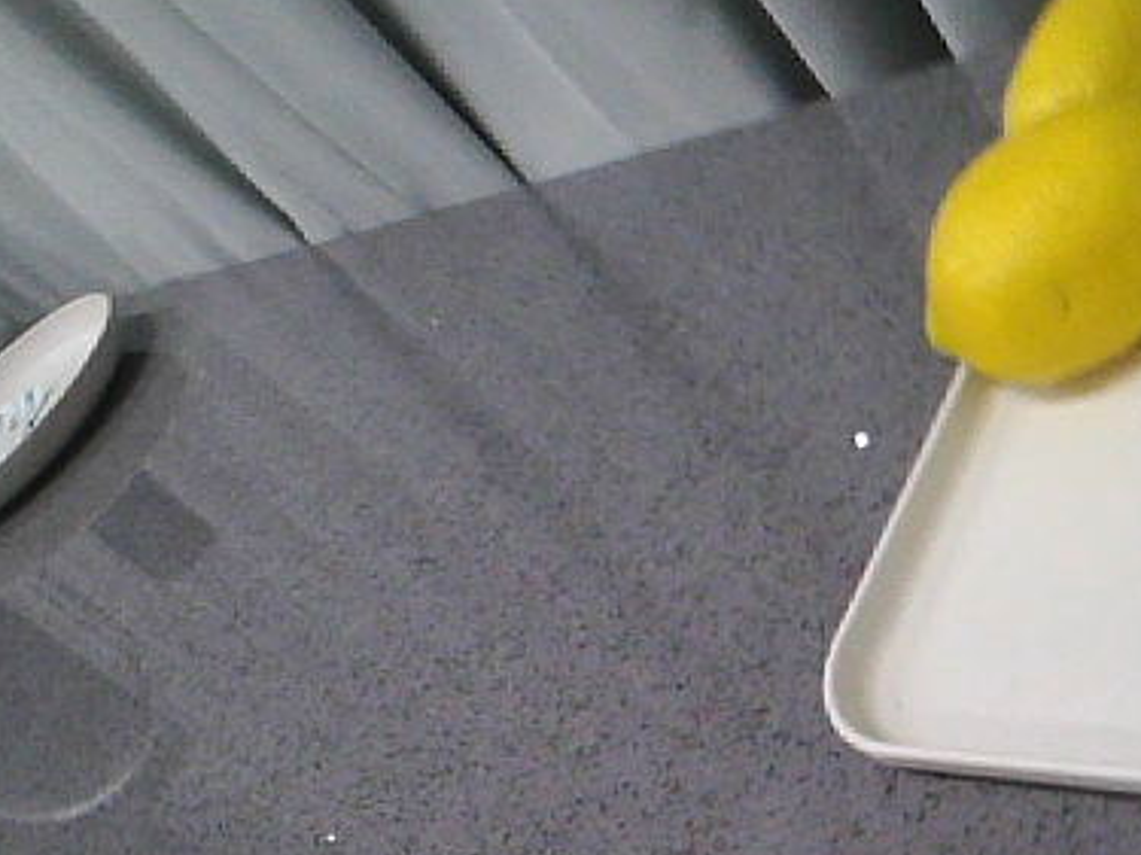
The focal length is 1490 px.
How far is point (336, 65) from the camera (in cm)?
77.1
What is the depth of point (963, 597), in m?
0.397
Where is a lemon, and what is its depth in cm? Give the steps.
Pixel: (1081, 220)
Opposite edges: (1080, 108), (1080, 372)
Apparent size = 372 - 108 = 264 px
Actual size ≈ 6.9 cm
Depth = focal length · actual size / apparent size = 1490 · 6.9 / 264 = 38.9 cm
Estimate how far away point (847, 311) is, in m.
0.528
